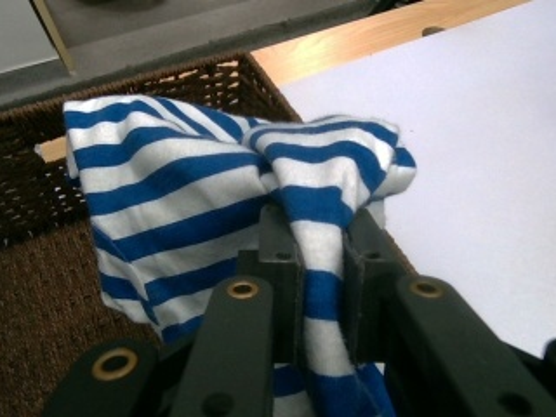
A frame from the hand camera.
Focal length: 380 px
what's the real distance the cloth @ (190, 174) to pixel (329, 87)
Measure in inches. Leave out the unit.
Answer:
15
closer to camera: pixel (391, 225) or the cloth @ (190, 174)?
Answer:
cloth @ (190, 174)
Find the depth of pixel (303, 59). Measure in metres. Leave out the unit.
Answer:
0.50
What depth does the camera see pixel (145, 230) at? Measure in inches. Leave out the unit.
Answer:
5
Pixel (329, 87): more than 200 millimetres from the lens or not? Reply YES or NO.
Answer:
YES
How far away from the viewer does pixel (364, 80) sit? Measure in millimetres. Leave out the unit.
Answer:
462
